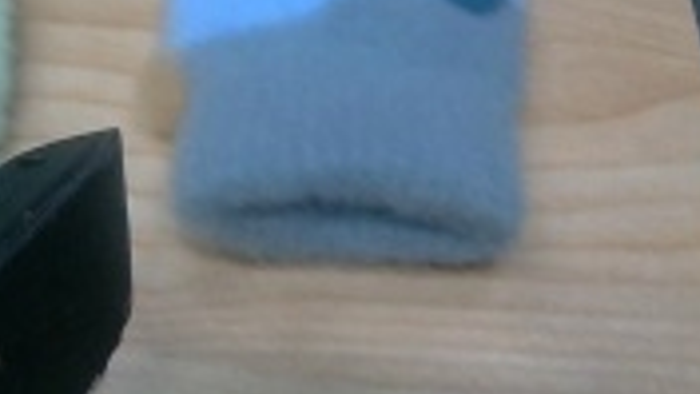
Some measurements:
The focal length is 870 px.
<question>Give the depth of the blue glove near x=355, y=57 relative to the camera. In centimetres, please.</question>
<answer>Roughly 15.5 cm.</answer>
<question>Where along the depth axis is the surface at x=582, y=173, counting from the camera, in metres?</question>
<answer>Approximately 0.161 m.</answer>
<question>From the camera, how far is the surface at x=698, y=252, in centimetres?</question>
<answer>Roughly 15.2 cm from the viewpoint.</answer>
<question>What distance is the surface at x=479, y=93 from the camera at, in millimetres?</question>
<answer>153 mm from the camera.</answer>
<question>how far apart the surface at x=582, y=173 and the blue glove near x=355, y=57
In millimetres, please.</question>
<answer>It's about 48 mm.</answer>
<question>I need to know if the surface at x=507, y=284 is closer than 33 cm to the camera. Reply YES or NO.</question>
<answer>YES</answer>
